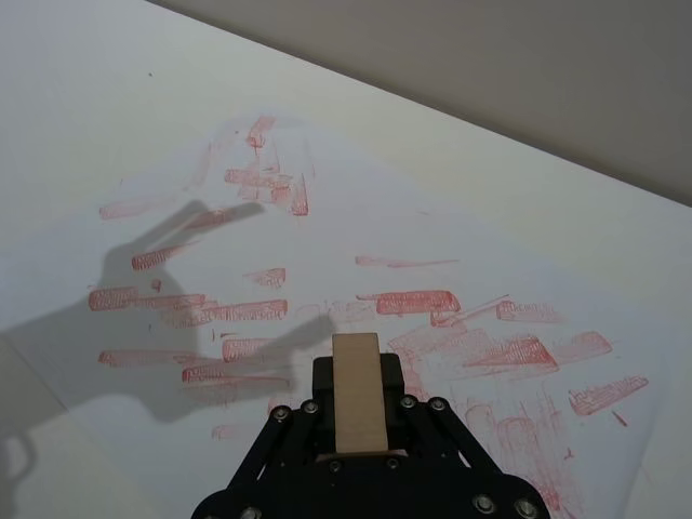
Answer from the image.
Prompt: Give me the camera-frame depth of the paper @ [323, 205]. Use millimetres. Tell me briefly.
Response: Somewhere near 250 millimetres.

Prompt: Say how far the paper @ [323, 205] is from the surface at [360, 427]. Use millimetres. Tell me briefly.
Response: 144 millimetres or so.

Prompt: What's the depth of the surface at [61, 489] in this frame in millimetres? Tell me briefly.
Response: Roughly 162 millimetres.

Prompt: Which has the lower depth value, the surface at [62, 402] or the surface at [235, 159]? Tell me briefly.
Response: The surface at [62, 402] is closer to the camera.

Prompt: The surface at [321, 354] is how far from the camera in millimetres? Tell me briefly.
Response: 197 millimetres from the camera.

